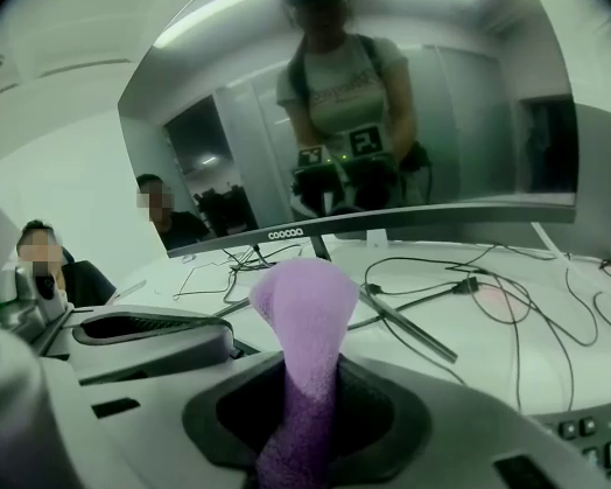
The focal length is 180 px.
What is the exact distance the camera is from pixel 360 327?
17.0cm

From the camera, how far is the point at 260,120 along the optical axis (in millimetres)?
154

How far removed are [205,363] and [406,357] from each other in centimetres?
15.3

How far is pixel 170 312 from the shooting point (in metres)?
0.099

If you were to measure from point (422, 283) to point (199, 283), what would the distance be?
497 millimetres

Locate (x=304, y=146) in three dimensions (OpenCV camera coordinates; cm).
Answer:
(-0.1, -8.9, 15.2)

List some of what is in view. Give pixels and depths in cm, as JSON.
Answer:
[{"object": "cloth", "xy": [306, 306], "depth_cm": 9.6}]

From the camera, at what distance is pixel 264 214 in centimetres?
19.7

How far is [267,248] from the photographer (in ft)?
1.787

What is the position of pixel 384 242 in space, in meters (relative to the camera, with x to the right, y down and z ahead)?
(0.158, -0.007, 0.338)

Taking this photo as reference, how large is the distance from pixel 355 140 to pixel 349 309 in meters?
0.132

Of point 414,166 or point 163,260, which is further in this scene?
point 163,260

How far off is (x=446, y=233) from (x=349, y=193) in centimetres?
24.7

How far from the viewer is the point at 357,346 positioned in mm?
149

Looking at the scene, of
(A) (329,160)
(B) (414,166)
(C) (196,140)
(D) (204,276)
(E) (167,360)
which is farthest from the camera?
(D) (204,276)

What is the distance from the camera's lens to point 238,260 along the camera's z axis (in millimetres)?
508

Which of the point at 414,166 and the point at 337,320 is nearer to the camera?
the point at 337,320

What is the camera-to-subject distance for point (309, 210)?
0.574 feet
